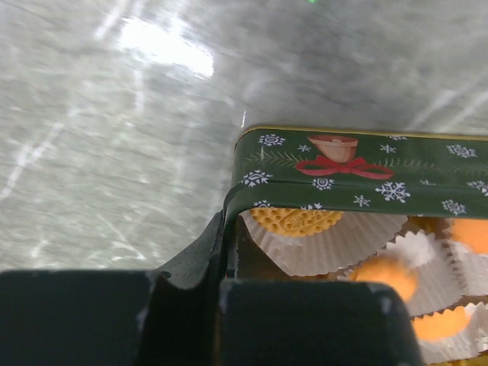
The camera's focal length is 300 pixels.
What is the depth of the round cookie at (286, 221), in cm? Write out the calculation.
Actual size ≈ 3.9 cm
Endpoints: (256, 220), (332, 225)
Size in the image = √((332 − 256)² + (225 − 220)²) = 76 px
Depth = focal length × actual size ÷ size in the image = 300 × 3.9 ÷ 76 = 15.4 cm
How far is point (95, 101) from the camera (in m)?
0.14
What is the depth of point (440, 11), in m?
0.11
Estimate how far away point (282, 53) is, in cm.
12.2
